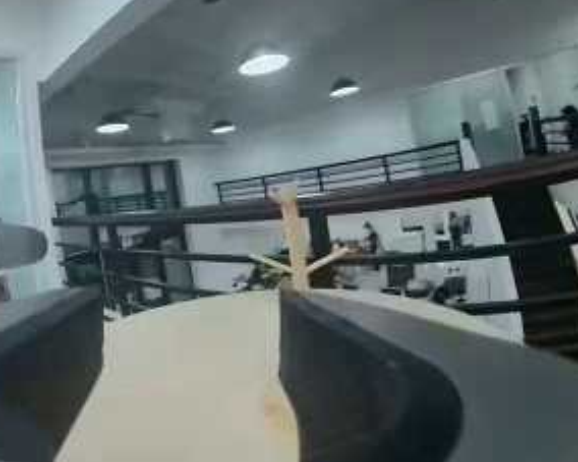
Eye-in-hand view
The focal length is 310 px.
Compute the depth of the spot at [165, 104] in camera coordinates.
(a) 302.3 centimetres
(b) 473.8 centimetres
(b)
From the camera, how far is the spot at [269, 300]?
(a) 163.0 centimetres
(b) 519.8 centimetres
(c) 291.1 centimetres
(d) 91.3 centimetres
(d)
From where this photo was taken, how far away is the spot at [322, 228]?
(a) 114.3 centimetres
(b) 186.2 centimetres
(a)
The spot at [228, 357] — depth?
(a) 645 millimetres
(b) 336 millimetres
(a)
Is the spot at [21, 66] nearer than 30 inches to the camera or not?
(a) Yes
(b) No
(b)
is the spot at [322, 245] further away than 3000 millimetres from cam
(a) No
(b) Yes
(a)
